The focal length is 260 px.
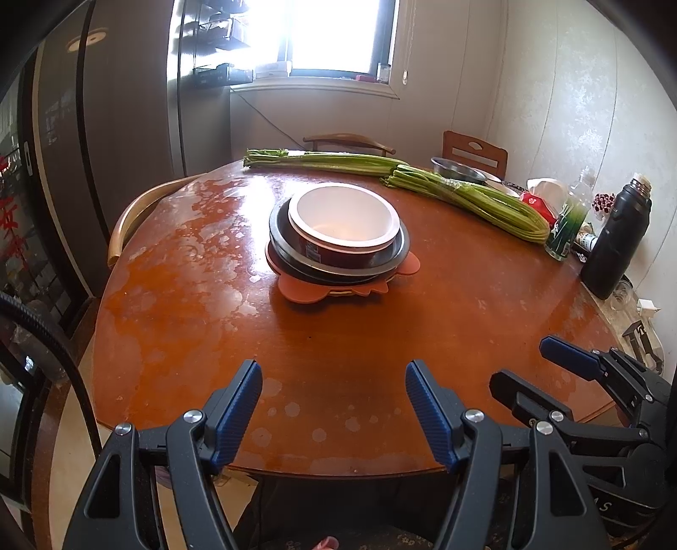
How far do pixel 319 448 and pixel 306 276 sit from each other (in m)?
0.146

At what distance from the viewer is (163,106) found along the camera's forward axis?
0.530 metres

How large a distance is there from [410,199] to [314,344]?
0.421m

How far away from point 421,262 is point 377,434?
239 millimetres

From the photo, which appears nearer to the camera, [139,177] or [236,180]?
[236,180]

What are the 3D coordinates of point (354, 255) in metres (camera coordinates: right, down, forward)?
(0.016, -0.035, 0.221)

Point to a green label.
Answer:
(568, 224)

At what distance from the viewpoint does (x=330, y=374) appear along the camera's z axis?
20.8 centimetres

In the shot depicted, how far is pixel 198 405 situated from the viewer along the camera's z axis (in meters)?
0.171

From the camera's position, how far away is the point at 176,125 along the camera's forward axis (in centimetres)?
63.2

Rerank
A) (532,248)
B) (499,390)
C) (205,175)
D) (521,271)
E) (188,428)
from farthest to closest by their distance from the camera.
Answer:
(205,175) → (532,248) → (521,271) → (499,390) → (188,428)

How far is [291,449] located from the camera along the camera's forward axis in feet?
0.522

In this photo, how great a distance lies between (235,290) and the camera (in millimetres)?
266

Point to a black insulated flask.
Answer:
(617,241)

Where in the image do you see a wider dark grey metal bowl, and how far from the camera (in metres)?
(295, 253), 0.227 metres

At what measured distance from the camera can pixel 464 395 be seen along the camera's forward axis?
7.90 inches

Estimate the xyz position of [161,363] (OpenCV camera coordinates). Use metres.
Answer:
(-0.157, 0.060, 0.191)

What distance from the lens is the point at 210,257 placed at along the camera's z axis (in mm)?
304

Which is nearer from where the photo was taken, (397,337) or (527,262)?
(397,337)

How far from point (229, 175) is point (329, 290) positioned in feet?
1.607

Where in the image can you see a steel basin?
[458, 167]
